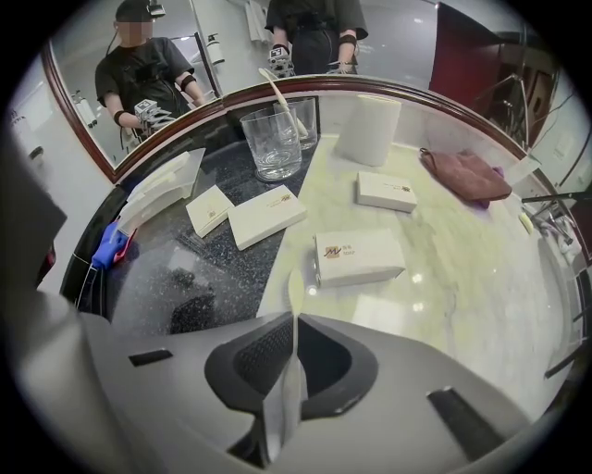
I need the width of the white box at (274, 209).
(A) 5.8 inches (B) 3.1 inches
B
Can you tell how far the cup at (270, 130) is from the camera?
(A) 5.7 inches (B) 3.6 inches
A
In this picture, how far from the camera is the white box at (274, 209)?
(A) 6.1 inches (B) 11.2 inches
A
